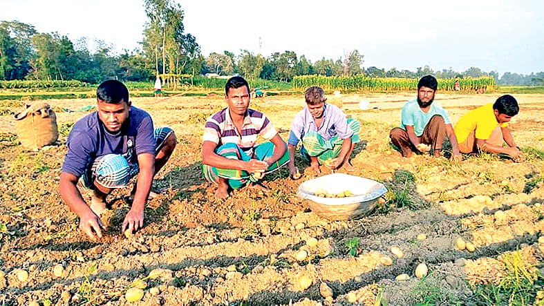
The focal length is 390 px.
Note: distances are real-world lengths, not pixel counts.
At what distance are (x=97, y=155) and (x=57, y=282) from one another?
3.53ft

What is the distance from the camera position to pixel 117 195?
11.6 ft

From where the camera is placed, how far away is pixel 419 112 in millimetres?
4688

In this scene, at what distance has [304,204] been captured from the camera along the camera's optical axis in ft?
11.0

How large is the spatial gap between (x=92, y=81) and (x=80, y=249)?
4579 cm

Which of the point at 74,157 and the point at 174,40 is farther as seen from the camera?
the point at 174,40

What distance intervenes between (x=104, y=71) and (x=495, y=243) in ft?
163

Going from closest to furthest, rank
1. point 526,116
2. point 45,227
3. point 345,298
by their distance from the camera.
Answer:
point 345,298 < point 45,227 < point 526,116

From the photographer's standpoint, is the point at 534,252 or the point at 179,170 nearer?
the point at 534,252

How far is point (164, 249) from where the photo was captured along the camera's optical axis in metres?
2.43

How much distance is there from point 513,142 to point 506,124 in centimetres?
24

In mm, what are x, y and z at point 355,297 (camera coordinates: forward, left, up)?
(1784, -386, -666)

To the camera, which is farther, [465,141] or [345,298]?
[465,141]

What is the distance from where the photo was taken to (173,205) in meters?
3.18

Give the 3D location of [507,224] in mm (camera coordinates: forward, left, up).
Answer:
(2666, -1625, -496)

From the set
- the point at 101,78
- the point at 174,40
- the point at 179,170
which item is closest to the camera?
the point at 179,170

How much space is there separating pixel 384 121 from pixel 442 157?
196 inches

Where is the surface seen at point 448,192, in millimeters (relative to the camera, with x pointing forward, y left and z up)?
(3543, -1621, -361)

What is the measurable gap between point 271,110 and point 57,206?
9502 mm

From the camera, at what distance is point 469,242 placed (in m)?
2.38

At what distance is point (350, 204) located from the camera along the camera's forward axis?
2662mm

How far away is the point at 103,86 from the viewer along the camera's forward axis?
2.43 metres

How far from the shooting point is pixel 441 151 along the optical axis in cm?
488
